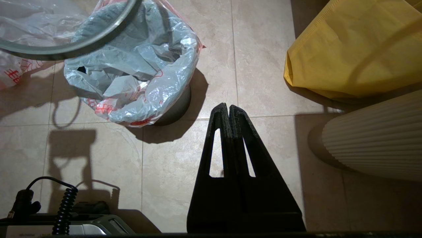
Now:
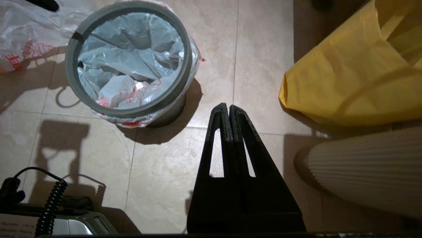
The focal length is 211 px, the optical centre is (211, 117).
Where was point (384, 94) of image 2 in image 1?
[398, 53]
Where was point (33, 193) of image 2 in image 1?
[51, 203]
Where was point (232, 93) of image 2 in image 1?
[235, 79]
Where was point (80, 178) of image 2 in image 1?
[94, 183]
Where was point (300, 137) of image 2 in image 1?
[311, 115]
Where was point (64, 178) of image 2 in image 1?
[78, 185]
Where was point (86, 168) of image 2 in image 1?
[98, 172]
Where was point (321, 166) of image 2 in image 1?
[337, 141]
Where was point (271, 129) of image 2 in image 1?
[279, 110]
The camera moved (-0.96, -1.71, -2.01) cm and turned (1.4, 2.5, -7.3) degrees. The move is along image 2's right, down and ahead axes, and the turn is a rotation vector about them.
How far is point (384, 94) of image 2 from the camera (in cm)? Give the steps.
In image 1: (398, 53)
Lens distortion: too large to triangulate
Depth by eye ≈ 42.4 cm
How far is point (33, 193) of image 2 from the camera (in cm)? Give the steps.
In image 1: (51, 203)
Lens distortion: small
Corrected for the turn = (51, 203) rotated by (-1.4, -2.5, 7.3) degrees = (24, 190)
Parallax in x = 24 - 33 = -9 px, too small to triangulate
Depth by eye ≈ 62.5 cm
